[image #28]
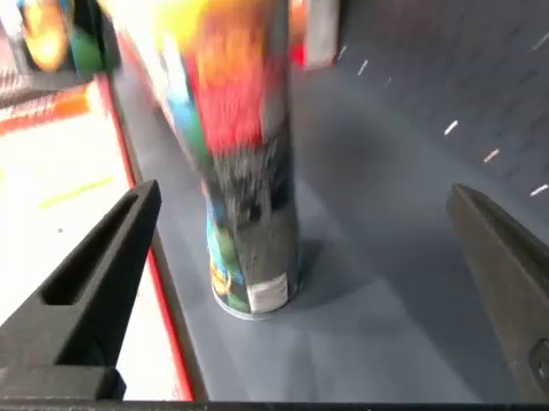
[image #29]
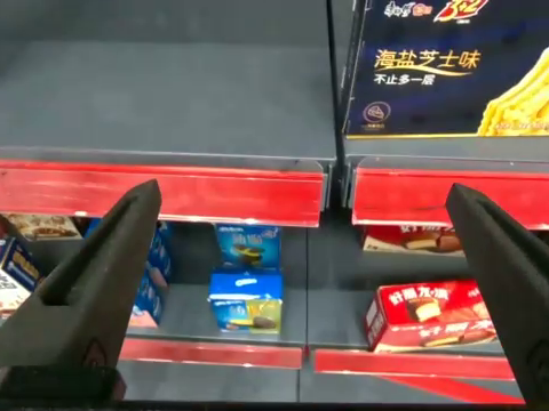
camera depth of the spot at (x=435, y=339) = 52.0 cm.
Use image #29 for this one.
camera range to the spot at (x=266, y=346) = 56.3 cm.
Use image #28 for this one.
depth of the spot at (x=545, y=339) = 7.7 cm.
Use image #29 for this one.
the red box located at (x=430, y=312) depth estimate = 48.5 cm.
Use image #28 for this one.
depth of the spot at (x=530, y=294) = 8.2 cm.
